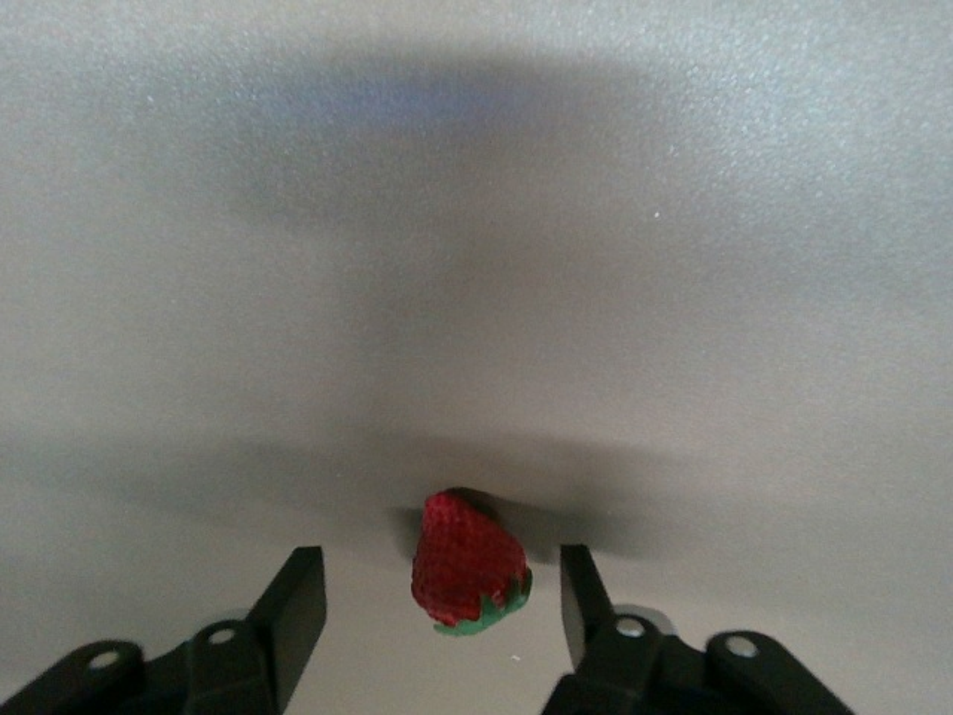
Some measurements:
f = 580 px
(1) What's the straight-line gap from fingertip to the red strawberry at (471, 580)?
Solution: 1.6 centimetres
